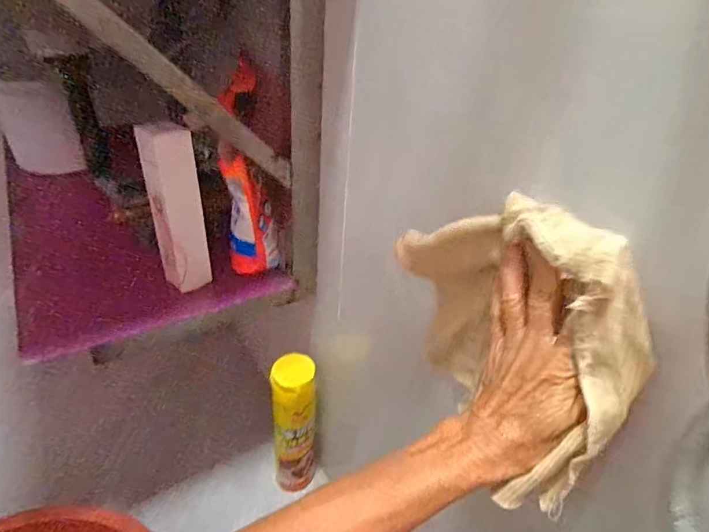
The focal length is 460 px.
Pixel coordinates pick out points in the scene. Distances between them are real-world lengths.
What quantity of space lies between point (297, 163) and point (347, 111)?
94 mm

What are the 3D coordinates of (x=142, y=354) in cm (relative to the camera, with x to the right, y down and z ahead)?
(-31.5, 13.2, 69.5)

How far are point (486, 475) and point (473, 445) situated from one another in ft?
0.059

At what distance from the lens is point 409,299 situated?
1.521 ft

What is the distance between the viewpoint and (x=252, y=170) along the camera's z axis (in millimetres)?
533

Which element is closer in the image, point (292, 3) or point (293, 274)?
point (292, 3)

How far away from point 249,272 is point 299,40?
28.0 cm

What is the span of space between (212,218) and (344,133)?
195 millimetres

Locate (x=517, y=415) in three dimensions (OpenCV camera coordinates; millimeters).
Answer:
(99, 90, 272)

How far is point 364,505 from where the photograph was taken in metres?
0.259

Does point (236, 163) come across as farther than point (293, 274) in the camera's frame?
No

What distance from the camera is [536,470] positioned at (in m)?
0.267

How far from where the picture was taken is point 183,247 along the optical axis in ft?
1.796

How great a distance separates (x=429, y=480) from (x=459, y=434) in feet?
0.116

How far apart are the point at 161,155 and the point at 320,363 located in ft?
1.248

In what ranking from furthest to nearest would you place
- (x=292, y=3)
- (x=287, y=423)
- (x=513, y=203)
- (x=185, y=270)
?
(x=287, y=423)
(x=185, y=270)
(x=292, y=3)
(x=513, y=203)

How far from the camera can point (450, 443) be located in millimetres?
283

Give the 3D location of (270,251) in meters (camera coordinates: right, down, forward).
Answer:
(-0.110, -0.019, 0.601)

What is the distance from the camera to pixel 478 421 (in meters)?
0.284

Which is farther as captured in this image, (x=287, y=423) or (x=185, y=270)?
(x=287, y=423)

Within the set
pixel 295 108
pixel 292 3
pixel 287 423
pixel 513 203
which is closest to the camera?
pixel 513 203

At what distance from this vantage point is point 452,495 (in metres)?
0.267

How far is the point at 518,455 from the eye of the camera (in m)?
0.269
